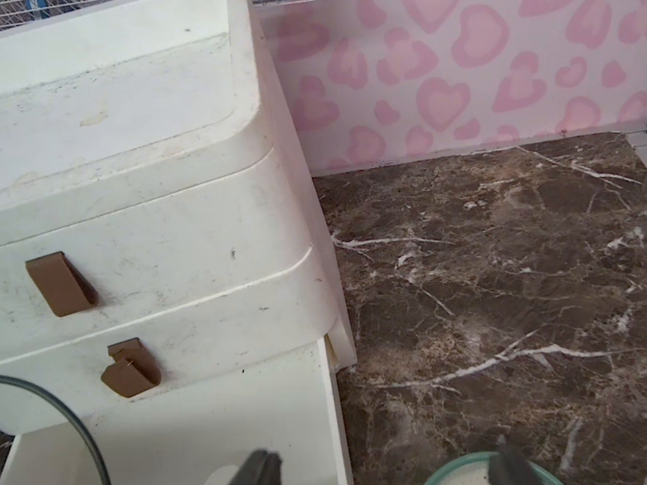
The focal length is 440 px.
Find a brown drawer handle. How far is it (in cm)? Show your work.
Location: (62, 284)
Edge pixels: (45, 256), (80, 311)
Apparent size = √((80 − 45)² + (311 − 256)²) = 65 px
Physical size ≈ 3.4 cm
Distance from the camera = focal length × physical size ÷ apparent size = 440 × 3.4 ÷ 65 = 23.0 cm
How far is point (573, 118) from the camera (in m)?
0.605
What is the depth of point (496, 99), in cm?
59.0
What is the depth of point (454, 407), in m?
0.363
